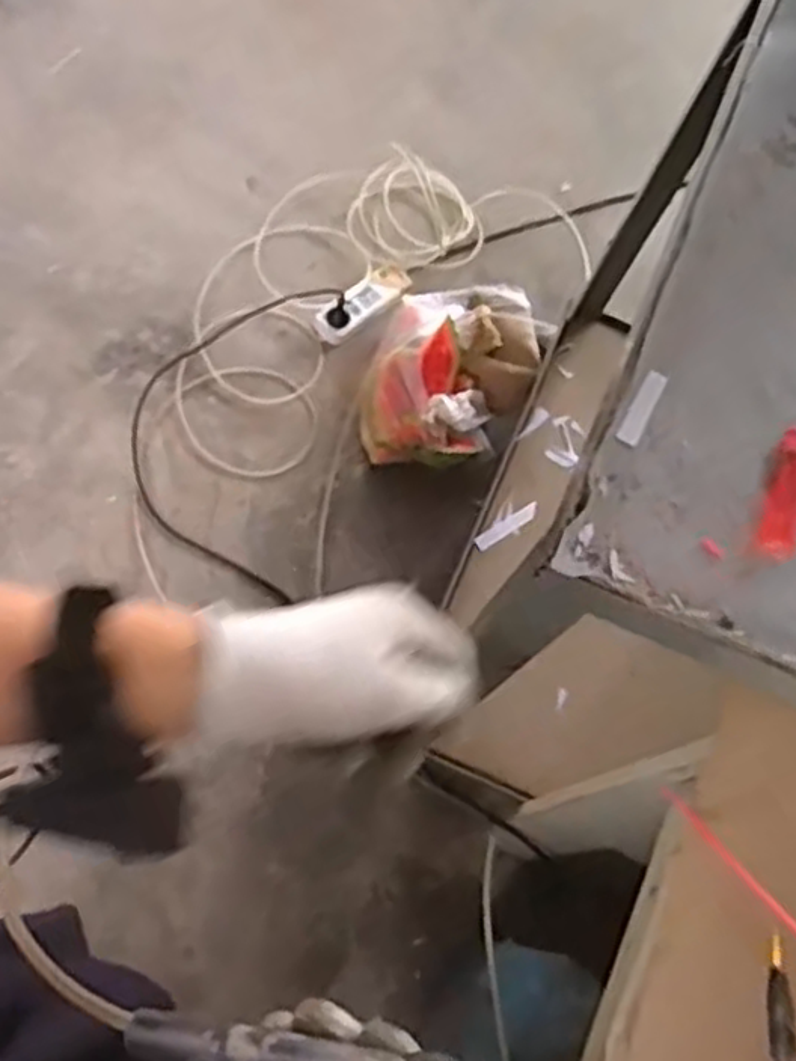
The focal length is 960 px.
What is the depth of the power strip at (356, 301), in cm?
154.1
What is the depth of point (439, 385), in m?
1.374
